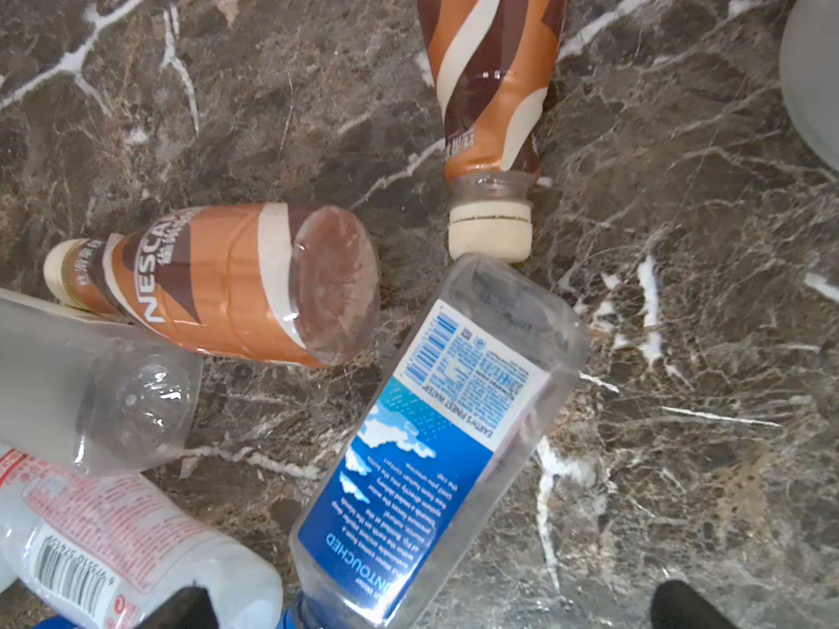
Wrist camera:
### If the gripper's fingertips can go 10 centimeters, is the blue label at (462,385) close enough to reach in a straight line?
yep

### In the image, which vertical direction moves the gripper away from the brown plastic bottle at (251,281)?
down

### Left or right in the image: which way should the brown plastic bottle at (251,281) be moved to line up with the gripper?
right

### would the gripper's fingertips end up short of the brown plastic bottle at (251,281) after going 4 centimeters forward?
yep

